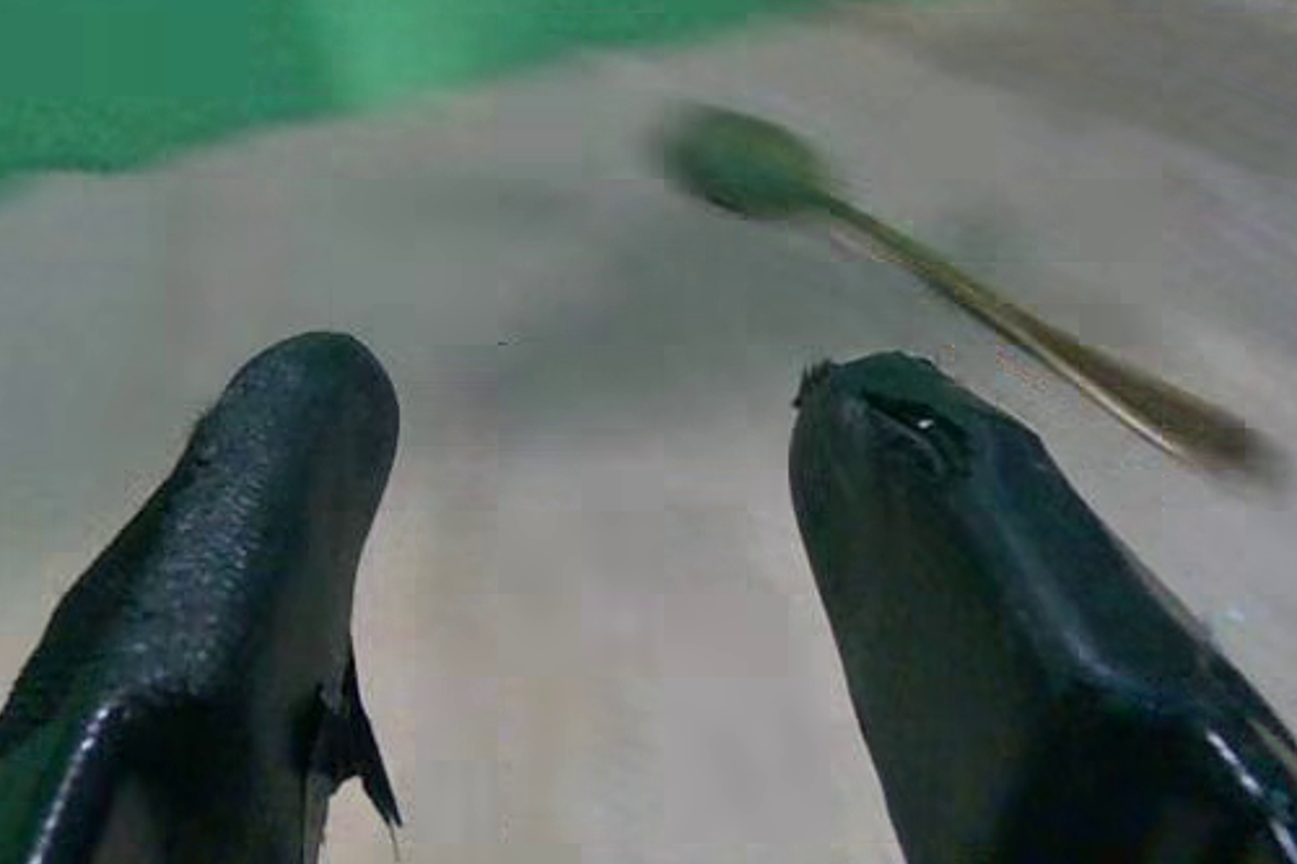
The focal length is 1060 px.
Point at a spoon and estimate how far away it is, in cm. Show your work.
Pixel: (810, 188)
Opposite edges: (673, 125), (1274, 452)
Size in the image = √((1274 − 673)² + (452 − 125)²) = 684 px
Physical size ≈ 19.1 cm
Distance = focal length × physical size ÷ size in the image = 1060 × 19.1 ÷ 684 = 29.6 cm
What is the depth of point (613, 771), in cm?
19.7
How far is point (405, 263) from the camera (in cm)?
33.7
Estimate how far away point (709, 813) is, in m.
0.187
